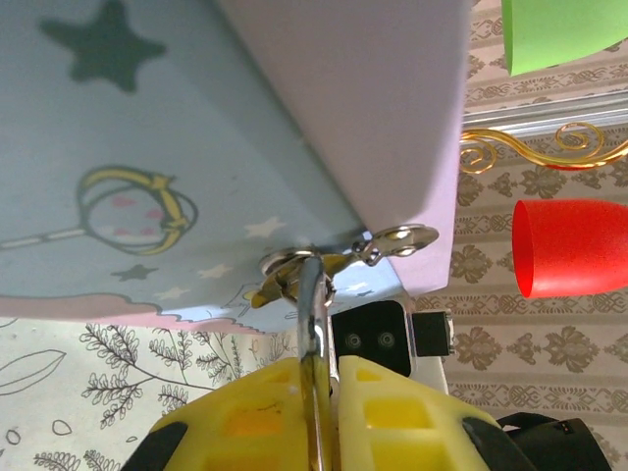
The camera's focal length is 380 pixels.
Question: I need to know which of the point at column 558, row 230 and the point at column 498, row 382 is farther from the camera.
A. the point at column 498, row 382 B. the point at column 558, row 230
Answer: A

Question: How much depth separates the point at column 48, row 336 from the point at column 362, row 310?
A. 100 millimetres B. 51 millimetres
Answer: A

Question: please estimate depth for the point at column 469, row 247
A. 150 millimetres B. 71 millimetres C. 317 millimetres D. 671 millimetres
Answer: D

Question: Could you check which is nearer to the camera, the point at column 539, row 187 or the point at column 153, row 344?
A. the point at column 539, row 187 B. the point at column 153, row 344
Answer: B

Question: Can you estimate how far the point at column 362, row 310 is from the point at column 48, row 336?
A. 141 millimetres B. 213 millimetres C. 323 millimetres D. 488 millimetres
Answer: A

